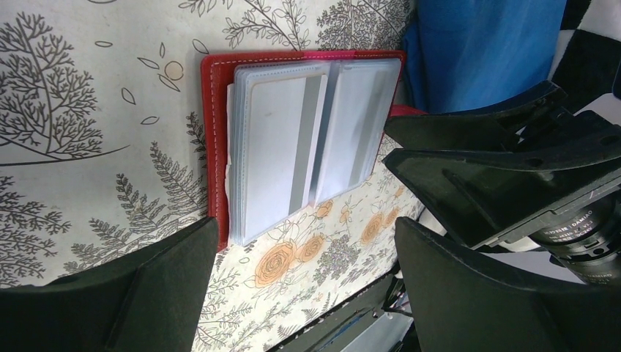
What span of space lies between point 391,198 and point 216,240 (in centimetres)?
24.5

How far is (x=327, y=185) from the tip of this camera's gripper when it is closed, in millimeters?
69

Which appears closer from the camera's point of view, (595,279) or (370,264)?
(595,279)

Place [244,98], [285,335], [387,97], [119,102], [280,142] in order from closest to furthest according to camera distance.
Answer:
[119,102] → [244,98] → [280,142] → [387,97] → [285,335]

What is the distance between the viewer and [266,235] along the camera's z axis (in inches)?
8.38

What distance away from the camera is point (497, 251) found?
48.7 cm

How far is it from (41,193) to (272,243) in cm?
14.0

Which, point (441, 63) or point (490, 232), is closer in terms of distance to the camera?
point (490, 232)

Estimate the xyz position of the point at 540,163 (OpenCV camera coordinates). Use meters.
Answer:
(0.124, -0.009, 0.169)

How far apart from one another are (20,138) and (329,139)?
14.1cm

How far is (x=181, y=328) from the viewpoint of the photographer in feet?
0.342

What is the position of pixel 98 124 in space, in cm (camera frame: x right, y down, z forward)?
(-7.5, -1.9, 11.0)

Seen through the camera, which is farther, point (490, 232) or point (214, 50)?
point (490, 232)

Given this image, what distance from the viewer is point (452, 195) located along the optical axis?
198 millimetres

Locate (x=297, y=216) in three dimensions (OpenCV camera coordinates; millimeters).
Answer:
(-10, 27, 230)

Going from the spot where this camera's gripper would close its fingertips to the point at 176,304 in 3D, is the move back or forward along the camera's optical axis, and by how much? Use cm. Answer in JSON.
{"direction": "back", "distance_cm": 4.9}

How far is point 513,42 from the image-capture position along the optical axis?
0.305m

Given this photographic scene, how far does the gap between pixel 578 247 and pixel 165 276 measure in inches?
9.91

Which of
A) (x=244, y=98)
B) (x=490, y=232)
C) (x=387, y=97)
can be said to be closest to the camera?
(x=244, y=98)

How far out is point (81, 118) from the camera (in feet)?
0.346

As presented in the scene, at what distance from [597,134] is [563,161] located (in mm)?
25

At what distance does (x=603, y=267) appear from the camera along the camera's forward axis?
21.5cm

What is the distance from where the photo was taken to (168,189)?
0.143m

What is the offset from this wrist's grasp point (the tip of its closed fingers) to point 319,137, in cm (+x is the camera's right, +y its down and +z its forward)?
(0.7, -4.3, 3.8)

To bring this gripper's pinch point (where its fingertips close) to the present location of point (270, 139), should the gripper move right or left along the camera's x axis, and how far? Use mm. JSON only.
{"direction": "left", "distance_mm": 18}

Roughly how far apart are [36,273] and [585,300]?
16.3 cm

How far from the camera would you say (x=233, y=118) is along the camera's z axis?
0.137 m
